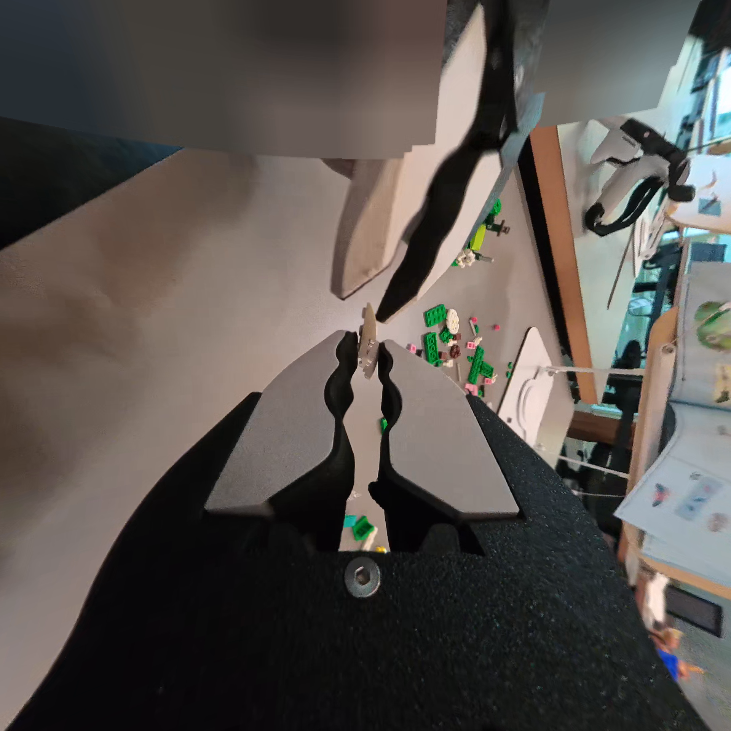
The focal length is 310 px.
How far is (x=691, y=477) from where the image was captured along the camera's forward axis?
33.8 centimetres

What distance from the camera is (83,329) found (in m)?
0.145

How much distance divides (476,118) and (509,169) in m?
0.034

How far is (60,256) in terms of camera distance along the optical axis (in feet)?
0.451

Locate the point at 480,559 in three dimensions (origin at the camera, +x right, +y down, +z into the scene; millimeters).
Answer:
(19, 33, 52)

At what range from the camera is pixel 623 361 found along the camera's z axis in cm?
243.4

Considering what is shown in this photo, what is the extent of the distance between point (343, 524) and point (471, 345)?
0.247 meters

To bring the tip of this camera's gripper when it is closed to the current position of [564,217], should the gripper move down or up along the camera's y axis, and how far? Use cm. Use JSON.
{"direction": "up", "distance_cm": 20.5}

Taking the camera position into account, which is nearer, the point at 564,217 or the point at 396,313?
the point at 396,313

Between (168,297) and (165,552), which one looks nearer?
(165,552)

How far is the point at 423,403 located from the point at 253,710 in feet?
0.226

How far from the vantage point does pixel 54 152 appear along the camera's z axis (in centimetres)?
13.4

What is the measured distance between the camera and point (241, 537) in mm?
58

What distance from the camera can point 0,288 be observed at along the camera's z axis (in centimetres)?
12.7

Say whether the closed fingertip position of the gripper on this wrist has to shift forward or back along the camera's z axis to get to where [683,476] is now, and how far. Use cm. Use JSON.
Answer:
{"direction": "forward", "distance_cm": 19.7}

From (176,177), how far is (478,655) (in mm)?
219

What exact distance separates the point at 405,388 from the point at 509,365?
1.379 feet

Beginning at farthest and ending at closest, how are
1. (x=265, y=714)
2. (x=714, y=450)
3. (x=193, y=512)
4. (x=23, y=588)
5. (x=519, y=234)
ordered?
1. (x=519, y=234)
2. (x=714, y=450)
3. (x=23, y=588)
4. (x=193, y=512)
5. (x=265, y=714)

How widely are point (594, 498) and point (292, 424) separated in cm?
287.6

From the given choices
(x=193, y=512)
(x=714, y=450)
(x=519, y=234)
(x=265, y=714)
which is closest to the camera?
(x=265, y=714)

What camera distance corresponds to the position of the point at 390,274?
0.922 feet

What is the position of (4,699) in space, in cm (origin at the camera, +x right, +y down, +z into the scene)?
(-16.2, 15.0, 13.8)

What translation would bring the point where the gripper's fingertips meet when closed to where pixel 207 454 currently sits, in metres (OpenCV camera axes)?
(-0.038, 0.031, -0.069)

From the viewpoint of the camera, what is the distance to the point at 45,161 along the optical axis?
0.435 feet

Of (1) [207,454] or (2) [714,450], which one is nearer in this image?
(1) [207,454]

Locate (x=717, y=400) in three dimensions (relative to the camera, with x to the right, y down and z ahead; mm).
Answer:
(404, 40, 352)

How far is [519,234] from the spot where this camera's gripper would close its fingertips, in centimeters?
41.7
